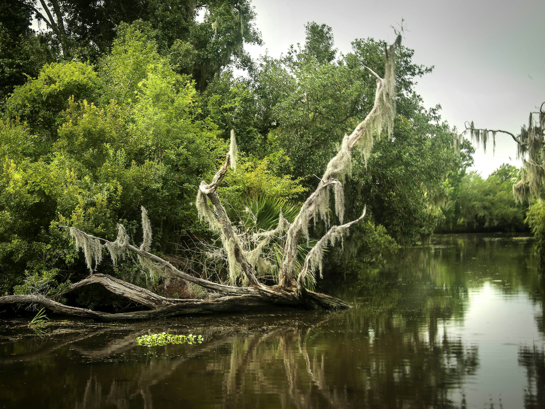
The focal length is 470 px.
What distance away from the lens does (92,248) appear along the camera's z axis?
38.5 ft

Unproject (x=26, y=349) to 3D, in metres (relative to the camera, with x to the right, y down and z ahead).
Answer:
(-4.96, 2.92, 9.36)

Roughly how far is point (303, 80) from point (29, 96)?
1080cm

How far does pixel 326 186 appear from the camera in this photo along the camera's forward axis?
12722mm

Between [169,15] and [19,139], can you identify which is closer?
[19,139]

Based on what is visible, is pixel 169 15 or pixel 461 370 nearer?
pixel 461 370

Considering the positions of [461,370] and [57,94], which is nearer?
[461,370]

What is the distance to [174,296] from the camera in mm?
14042

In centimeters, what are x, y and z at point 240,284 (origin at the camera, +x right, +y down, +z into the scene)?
(-99, 246, 1447)

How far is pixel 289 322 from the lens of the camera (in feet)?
39.7

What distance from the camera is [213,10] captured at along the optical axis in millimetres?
24143

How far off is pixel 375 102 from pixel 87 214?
8.72 m

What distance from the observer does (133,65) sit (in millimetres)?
19318

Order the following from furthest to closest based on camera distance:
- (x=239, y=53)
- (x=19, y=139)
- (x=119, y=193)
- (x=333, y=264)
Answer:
(x=239, y=53) → (x=333, y=264) → (x=19, y=139) → (x=119, y=193)

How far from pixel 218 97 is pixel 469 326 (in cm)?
1497

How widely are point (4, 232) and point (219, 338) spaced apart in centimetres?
688

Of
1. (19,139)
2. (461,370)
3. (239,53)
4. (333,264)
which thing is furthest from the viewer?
(239,53)

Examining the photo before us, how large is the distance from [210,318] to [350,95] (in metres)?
11.1

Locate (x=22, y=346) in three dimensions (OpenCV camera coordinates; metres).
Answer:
(-5.17, 2.93, 9.56)

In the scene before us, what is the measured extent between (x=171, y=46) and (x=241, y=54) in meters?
4.02

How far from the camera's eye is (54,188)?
43.3ft

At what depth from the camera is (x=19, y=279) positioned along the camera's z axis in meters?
12.6

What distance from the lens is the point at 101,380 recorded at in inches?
290
